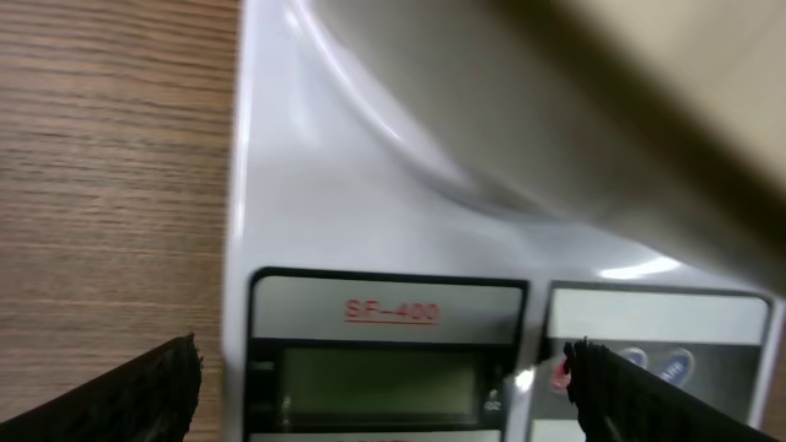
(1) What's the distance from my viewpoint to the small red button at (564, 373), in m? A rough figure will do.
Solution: Around 0.10 m
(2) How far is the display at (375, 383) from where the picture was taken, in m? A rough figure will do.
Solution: Around 0.10 m
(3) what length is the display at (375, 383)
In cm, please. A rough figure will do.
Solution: Around 5 cm
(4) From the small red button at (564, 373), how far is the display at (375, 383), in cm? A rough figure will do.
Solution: Around 5 cm
